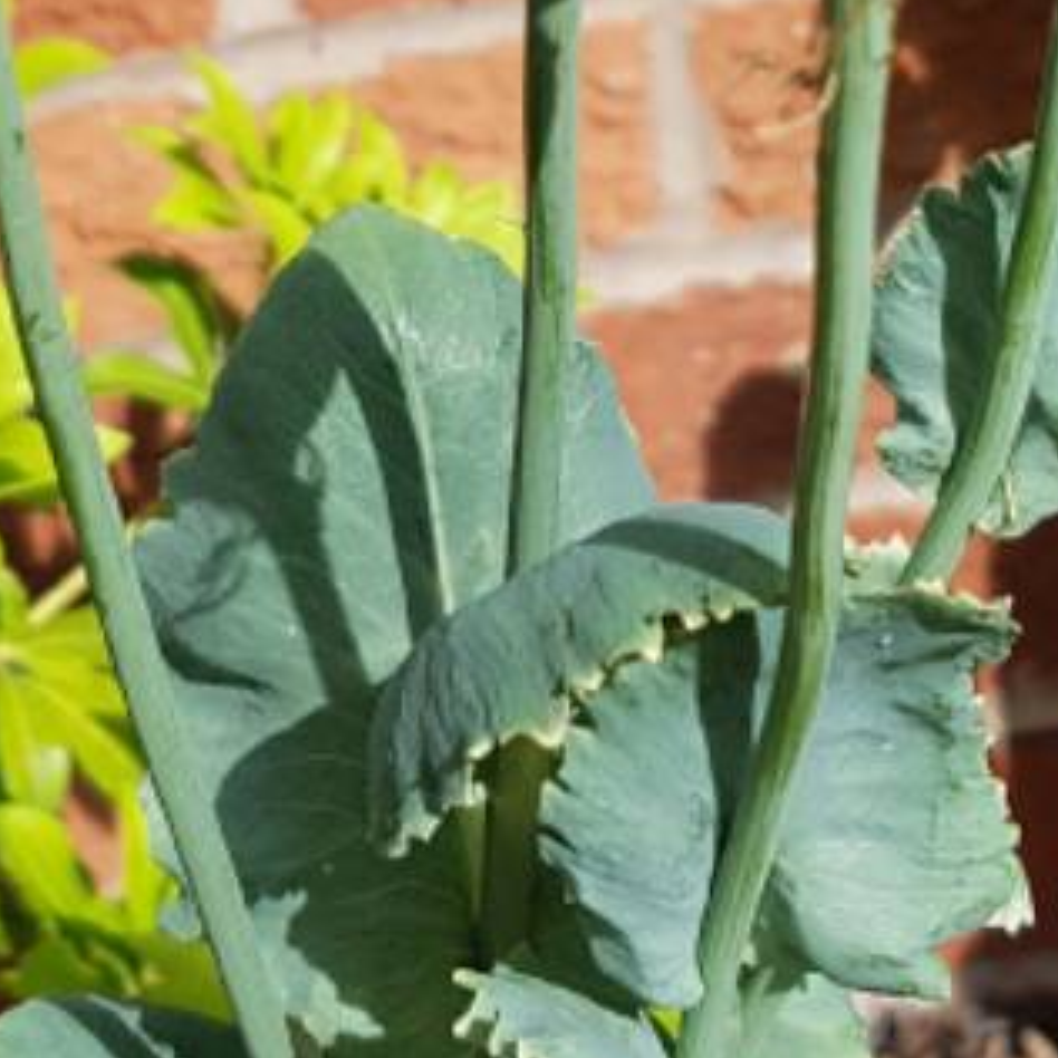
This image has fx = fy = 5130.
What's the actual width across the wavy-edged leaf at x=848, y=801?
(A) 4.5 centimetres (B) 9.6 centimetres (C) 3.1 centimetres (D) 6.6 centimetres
D
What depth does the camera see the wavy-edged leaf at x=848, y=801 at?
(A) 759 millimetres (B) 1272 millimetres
A
